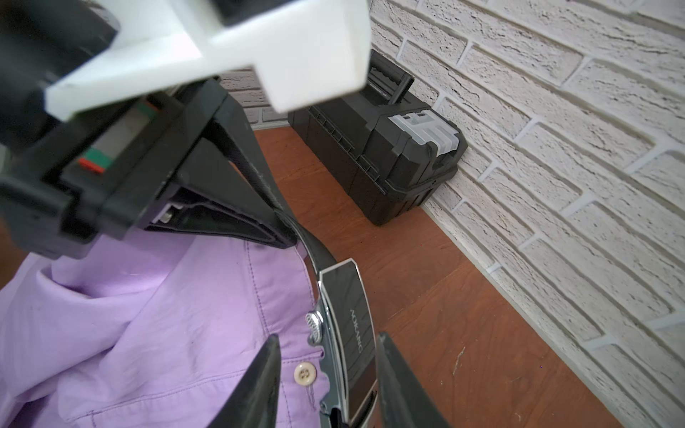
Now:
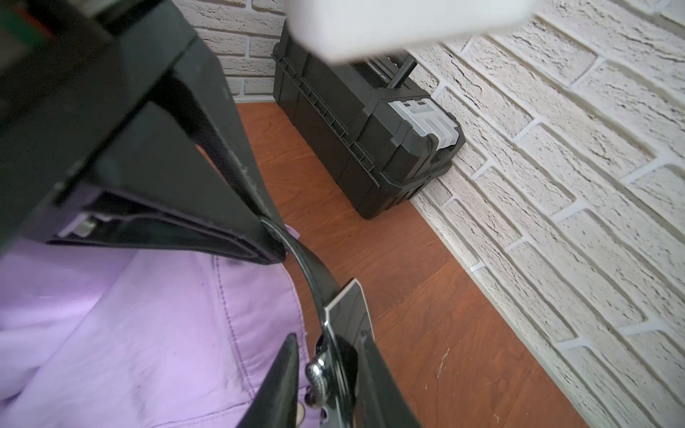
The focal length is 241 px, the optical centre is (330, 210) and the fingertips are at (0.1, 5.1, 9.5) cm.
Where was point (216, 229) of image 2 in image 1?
[243, 215]
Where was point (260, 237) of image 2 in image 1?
[274, 223]
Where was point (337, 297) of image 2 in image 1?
[332, 266]
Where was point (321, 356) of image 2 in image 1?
[317, 307]
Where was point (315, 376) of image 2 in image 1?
[313, 322]
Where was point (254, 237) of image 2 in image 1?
[270, 222]
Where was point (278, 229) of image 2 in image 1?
[287, 217]
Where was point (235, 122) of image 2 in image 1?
[254, 144]
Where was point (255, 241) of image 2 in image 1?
[271, 225]
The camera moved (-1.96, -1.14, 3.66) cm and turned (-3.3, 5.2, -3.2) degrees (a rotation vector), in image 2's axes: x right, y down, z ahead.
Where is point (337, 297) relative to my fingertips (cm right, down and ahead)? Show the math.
Match in image 1: (332, 266)
Lens distortion: small
Without the rotation = (332, 266) rotated by (3.3, -5.2, 3.2) degrees = (307, 251)
Parallax in y = 251 - 297 = -46 px
Pixels from centre = 251 - 210 = 41 px
Depth = (focal length · move down - pixels from centre · move ahead) / parallax = (241 · (-1.14) - 41 · 3.66) / (-46) = (-274.74 - 150.06) / (-46) = -424.8 / (-46) = 9.2 cm
Right of the camera ≈ 0.3 cm
Down from the camera ≈ 3.1 cm
Offset = (right, down, depth) - fingertips = (0.3, 3.1, 9.2) - (0.1, 5.1, 9.5) = (0.2, -2.0, -0.3) cm
Would the fingertips close on that exact spot? no
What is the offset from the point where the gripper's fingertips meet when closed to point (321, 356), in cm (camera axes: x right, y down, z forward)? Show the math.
Match in image 1: (317, 307)
Lens distortion: small
Without the rotation = (317, 307) rotated by (3.3, -5.2, 3.2) degrees = (290, 291)
Parallax in y = 291 - 356 = -65 px
Pixels from centre = 291 - 210 = 81 px
Depth = (focal length · move down - pixels from centre · move ahead) / parallax = (241 · (-1.14) - 81 · 3.66) / (-65) = (-274.74 - 296.46) / (-65) = -571.2 / (-65) = 8.8 cm
Right of the camera ≈ -0.3 cm
Down from the camera ≈ 5.0 cm
Offset = (right, down, depth) - fingertips = (-0.3, 5.0, 8.8) - (0.1, 5.1, 9.5) = (-0.4, -0.1, -0.7) cm
Would the fingertips close on that exact spot? yes
